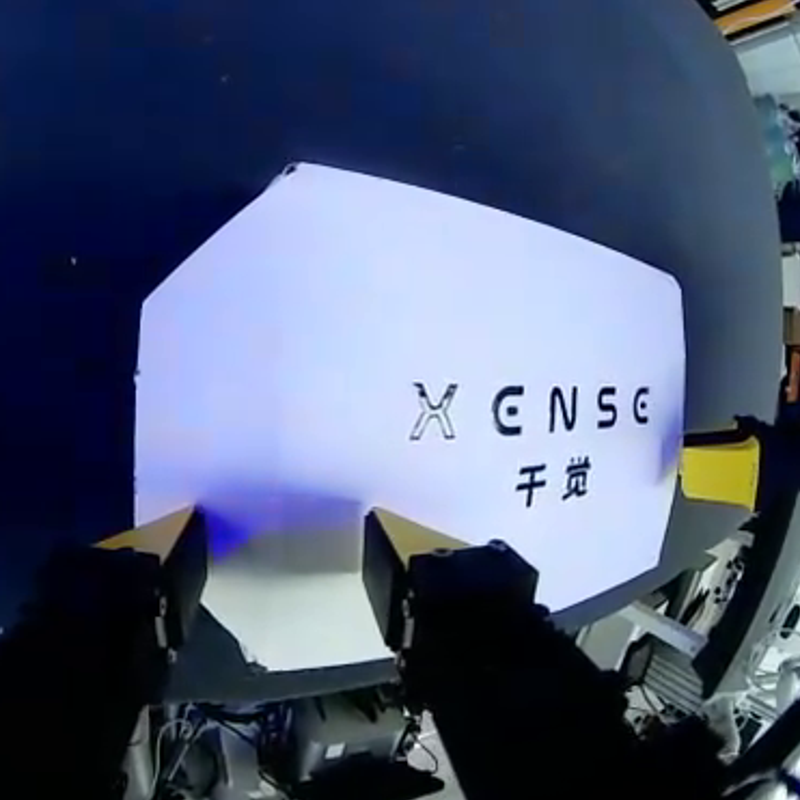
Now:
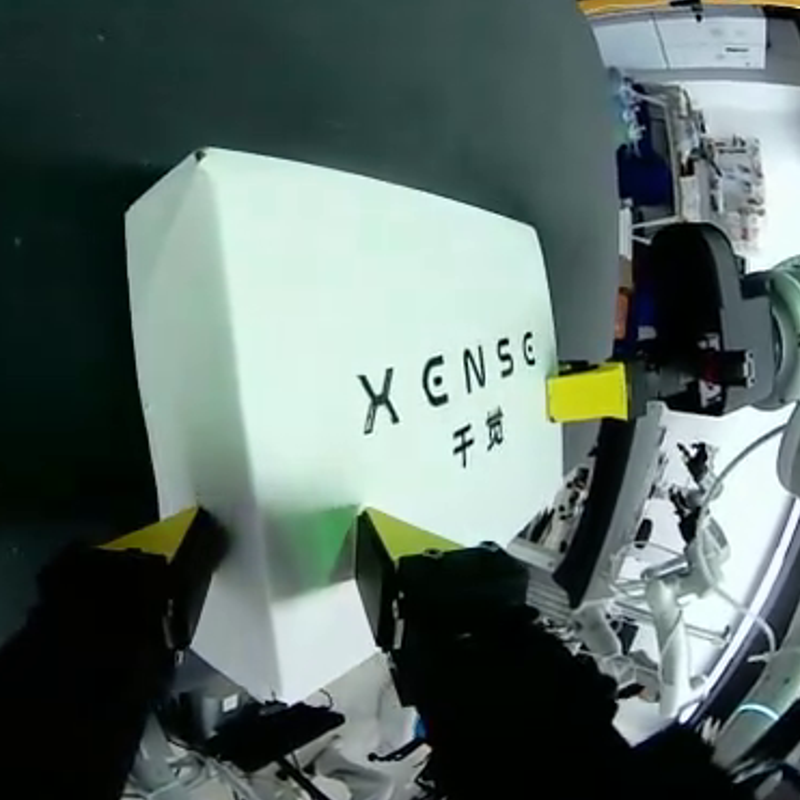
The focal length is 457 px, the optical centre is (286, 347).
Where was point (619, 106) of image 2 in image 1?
[779, 138]
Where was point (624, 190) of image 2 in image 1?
[787, 234]
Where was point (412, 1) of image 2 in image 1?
[522, 33]
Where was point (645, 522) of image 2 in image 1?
[795, 609]
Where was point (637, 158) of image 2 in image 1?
out of view
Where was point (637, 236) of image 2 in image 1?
out of view
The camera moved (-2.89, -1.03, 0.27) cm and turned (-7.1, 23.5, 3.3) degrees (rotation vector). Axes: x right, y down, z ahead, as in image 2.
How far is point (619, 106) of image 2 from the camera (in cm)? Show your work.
Match in image 1: (779, 138)
Lens distortion: too large to triangulate
Depth ≈ 245.1 cm
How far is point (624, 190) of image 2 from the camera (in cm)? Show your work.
Match in image 1: (787, 234)
Lens distortion: too large to triangulate
Depth ≈ 319.1 cm
